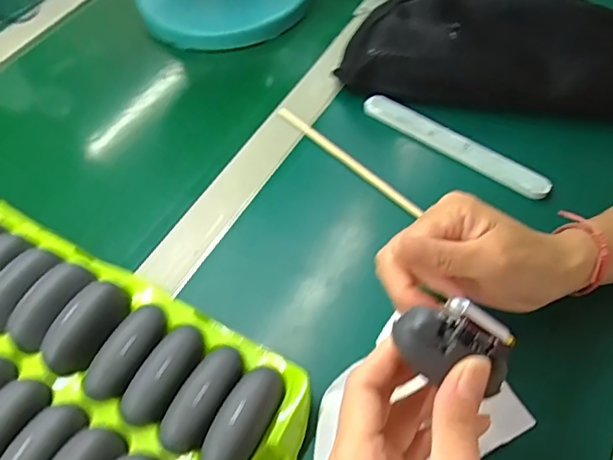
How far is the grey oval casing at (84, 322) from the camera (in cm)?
35.0
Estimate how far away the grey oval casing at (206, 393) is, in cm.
31.3
